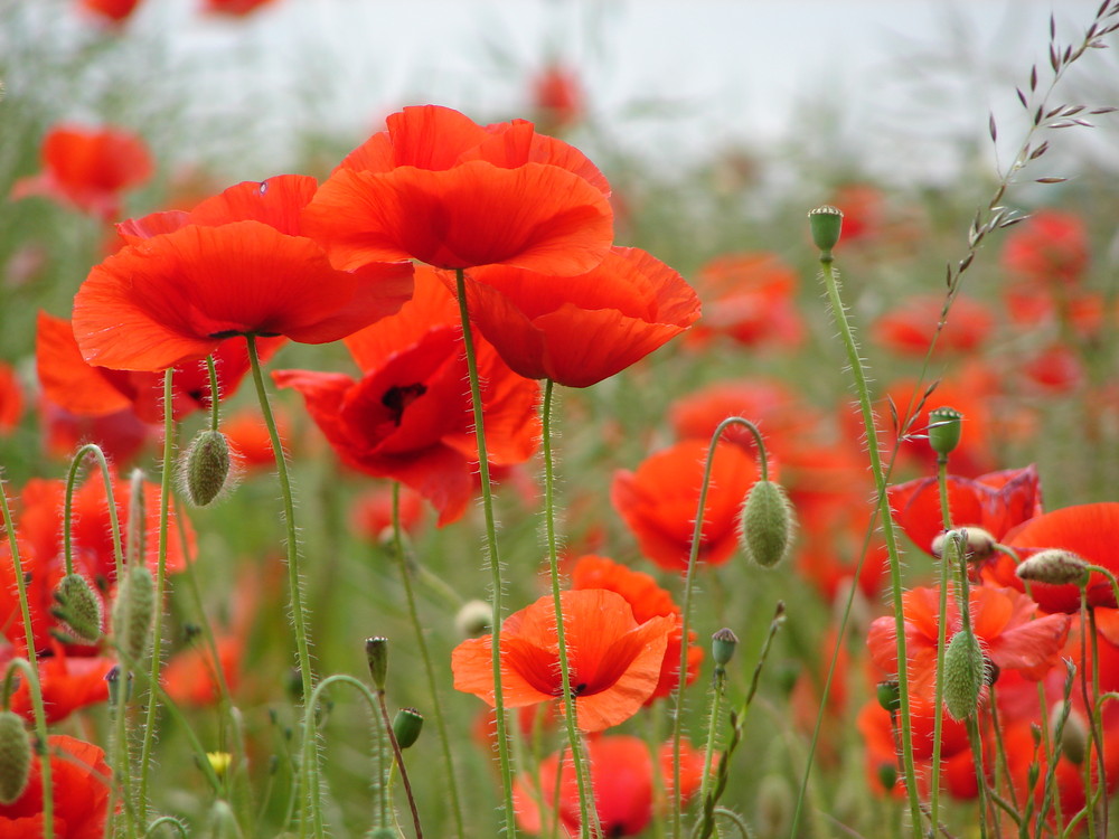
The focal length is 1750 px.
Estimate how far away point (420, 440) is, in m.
0.45
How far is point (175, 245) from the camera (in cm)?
38.0
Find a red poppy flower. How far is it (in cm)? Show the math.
Pixel: (228, 283)
Opposite edges: (74, 310), (410, 266)
Apparent span = sqrt((410 - 74)**2 + (310 - 266)**2) = 339 px
Actual span ~ 7.5 cm
Depth = focal length * actual span / apparent span = 1750 * 7.5 / 339 = 38.7 cm
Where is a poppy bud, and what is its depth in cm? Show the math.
Pixel: (134, 612)
Opposite edges: (130, 663), (139, 565)
Apparent span = sqrt((139 - 130)**2 + (663 - 565)**2) = 98 px
Actual span ~ 1.9 cm
Depth = focal length * actual span / apparent span = 1750 * 1.9 / 98 = 33.9 cm
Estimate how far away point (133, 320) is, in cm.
39.3
